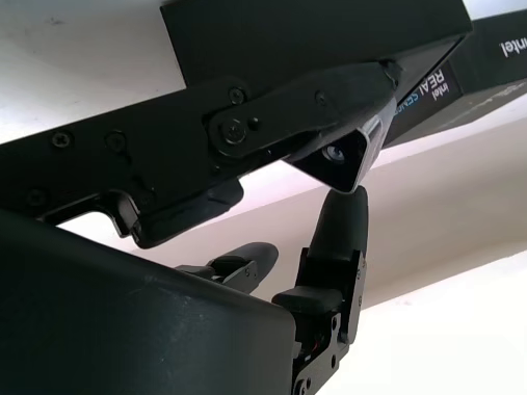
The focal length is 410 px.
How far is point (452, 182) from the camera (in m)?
0.917
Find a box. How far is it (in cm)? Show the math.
Position in the image: (311, 8)
Edges: (170, 40), (461, 2)
Apparent span = sqrt((461 - 170)**2 + (40 - 2)**2) = 293 px
True span ~ 9.5 cm
Depth = focal length * true span / apparent span = 410 * 9.5 / 293 = 13.3 cm
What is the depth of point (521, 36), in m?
0.234
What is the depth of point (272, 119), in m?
0.093
